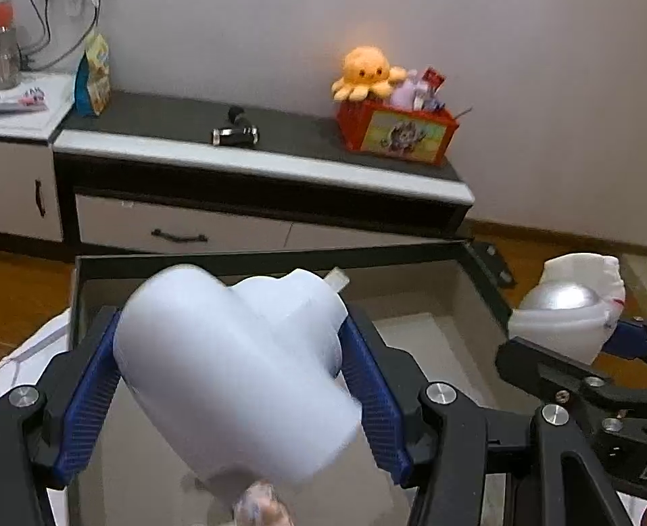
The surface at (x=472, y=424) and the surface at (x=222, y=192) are 1.01 m apart.
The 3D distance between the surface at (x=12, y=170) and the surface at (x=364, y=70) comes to 0.99 m.
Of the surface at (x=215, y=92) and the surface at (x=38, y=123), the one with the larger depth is the surface at (x=215, y=92).
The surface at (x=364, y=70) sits 1.06 m from the camera.
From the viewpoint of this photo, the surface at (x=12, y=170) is 0.82 m away.
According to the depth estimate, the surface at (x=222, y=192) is 1.02 m from the camera.
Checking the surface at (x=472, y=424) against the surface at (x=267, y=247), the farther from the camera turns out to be the surface at (x=267, y=247).
